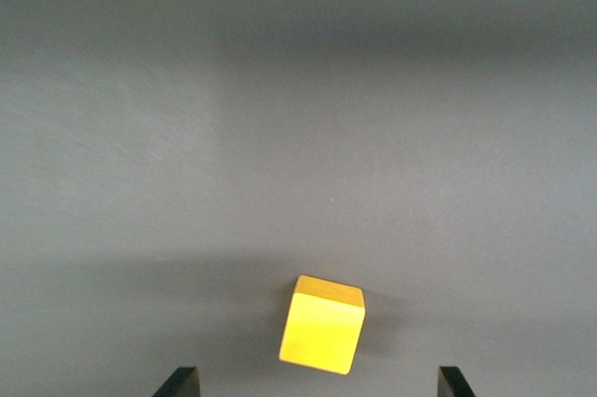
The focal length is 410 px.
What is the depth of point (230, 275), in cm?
31.5
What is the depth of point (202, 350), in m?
0.32
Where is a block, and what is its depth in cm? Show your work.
Pixel: (322, 326)
Edges: (314, 367), (333, 282)
Span in pixels = √((333 - 314)² + (367 - 282)²) = 87 px
True span ≈ 6.2 cm
Depth = focal length · true span / span in pixels = 410 · 6.2 / 87 = 29.2 cm
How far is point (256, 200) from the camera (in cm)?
30.8
